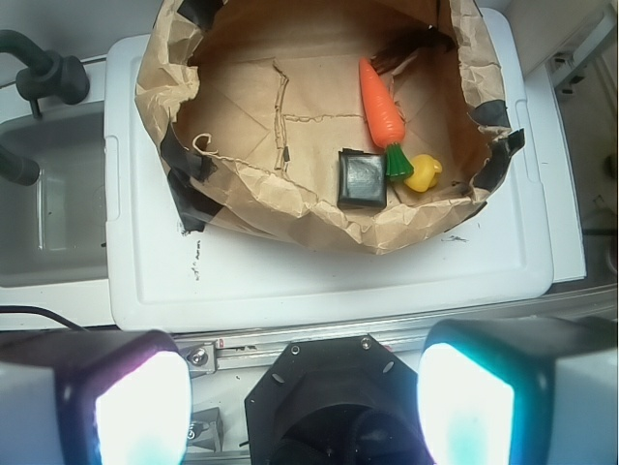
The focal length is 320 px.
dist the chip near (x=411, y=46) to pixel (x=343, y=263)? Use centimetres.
approximately 21.8 cm

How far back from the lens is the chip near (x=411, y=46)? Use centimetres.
approximately 29.6 cm

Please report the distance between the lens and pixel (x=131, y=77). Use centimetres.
approximately 31.9 cm

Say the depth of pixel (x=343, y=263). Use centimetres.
approximately 30.7 cm

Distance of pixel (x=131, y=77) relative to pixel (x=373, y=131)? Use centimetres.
approximately 25.3 cm

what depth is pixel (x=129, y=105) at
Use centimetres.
approximately 31.8 cm

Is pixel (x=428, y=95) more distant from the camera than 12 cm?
yes

